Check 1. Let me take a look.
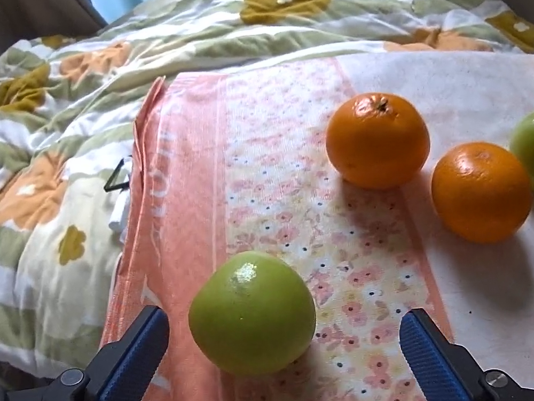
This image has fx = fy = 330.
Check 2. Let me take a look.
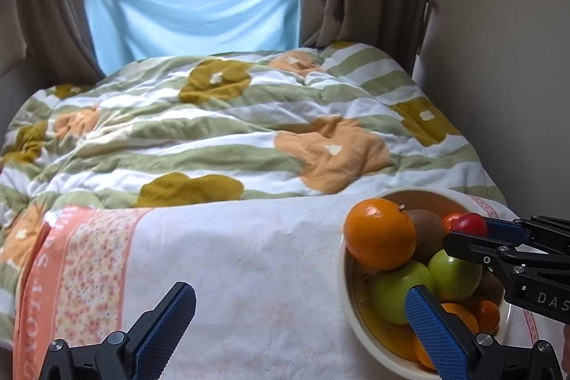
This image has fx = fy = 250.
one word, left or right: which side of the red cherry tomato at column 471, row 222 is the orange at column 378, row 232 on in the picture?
left
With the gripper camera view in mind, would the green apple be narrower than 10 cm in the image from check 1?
Yes
